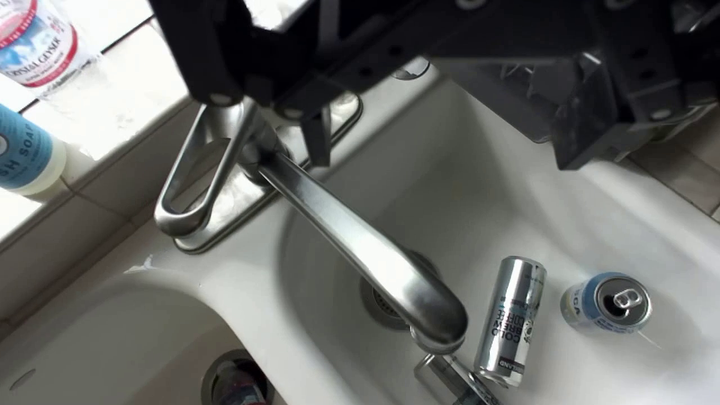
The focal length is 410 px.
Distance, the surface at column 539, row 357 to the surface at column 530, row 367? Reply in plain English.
Roughly 13mm.
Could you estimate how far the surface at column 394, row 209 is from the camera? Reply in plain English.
Depth: 448mm.
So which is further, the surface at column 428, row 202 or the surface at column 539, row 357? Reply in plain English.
The surface at column 428, row 202 sits farther back.
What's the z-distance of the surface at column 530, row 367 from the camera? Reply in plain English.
I'd estimate 385mm.
